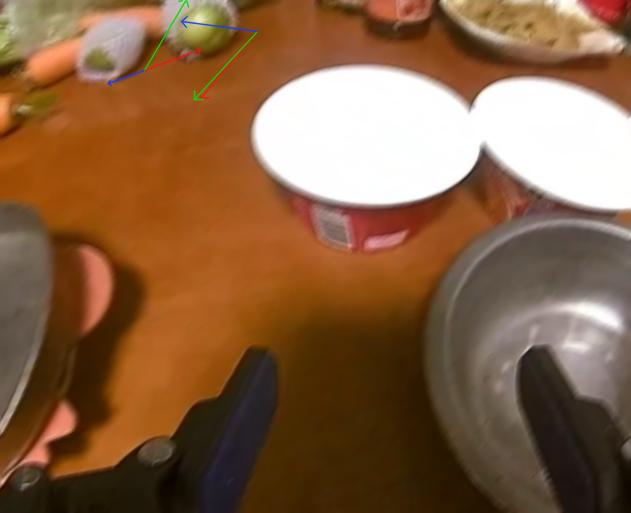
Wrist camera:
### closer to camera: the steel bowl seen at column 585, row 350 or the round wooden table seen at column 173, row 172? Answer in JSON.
{"value": "steel bowl"}

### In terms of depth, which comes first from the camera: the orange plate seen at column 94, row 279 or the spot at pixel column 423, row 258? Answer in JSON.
{"value": "orange plate seen at column 94, row 279"}

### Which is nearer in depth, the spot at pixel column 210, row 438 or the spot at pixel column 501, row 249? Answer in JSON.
{"value": "spot at pixel column 210, row 438"}

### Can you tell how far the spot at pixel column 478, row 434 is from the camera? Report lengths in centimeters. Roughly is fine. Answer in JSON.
{"value_cm": 14}

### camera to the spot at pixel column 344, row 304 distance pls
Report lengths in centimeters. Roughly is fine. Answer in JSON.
{"value_cm": 22}

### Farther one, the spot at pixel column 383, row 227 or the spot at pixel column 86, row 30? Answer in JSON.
{"value": "spot at pixel column 86, row 30"}

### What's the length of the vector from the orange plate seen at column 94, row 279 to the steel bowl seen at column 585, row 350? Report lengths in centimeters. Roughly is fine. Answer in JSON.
{"value_cm": 23}

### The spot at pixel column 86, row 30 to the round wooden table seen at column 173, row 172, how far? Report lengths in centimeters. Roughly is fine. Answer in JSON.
{"value_cm": 22}

